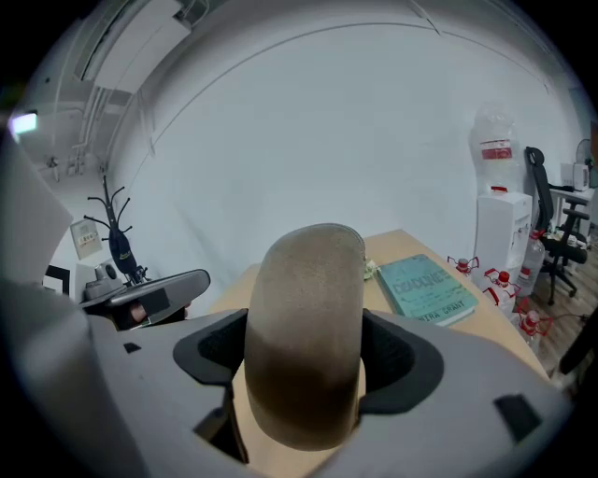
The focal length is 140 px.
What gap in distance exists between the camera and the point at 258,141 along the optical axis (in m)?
0.769

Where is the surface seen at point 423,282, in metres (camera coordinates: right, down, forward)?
(0.335, 0.119, 0.308)

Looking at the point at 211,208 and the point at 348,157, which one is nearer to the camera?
the point at 348,157

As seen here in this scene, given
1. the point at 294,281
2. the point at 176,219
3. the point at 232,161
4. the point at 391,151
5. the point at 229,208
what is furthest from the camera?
the point at 176,219

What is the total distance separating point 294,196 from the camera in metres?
0.834

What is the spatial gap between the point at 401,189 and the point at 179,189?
1703 millimetres

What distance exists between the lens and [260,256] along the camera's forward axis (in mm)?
1035

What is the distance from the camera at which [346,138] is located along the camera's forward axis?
67.3 centimetres

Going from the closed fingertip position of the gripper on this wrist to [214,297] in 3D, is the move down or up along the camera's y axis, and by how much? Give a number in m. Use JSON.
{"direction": "down", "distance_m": 0.594}

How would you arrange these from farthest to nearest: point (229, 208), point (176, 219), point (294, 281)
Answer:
1. point (176, 219)
2. point (229, 208)
3. point (294, 281)

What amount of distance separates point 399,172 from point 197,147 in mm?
1423

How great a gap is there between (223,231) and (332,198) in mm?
842

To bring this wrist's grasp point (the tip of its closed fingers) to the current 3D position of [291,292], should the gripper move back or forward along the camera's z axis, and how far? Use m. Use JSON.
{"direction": "back", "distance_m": 0.020}

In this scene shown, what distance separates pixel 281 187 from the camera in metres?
0.833

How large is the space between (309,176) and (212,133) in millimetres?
812

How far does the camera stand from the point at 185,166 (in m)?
0.928

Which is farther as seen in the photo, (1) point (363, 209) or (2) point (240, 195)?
(2) point (240, 195)

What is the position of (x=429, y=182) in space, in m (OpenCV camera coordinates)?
(0.763, -0.336, 0.641)

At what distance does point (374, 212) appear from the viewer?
2.521 feet

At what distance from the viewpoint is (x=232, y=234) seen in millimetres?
1029

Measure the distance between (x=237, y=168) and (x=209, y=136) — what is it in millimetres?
384

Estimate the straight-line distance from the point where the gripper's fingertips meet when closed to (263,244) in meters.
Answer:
0.921

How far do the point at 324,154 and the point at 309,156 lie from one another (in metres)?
0.085

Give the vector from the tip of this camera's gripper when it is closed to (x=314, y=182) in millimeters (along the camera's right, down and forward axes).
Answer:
(84, -380, 680)

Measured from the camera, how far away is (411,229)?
748 mm

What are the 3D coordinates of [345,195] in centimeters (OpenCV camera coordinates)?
(25.2, -24.8, 77.3)

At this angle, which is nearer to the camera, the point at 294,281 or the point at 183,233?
the point at 294,281
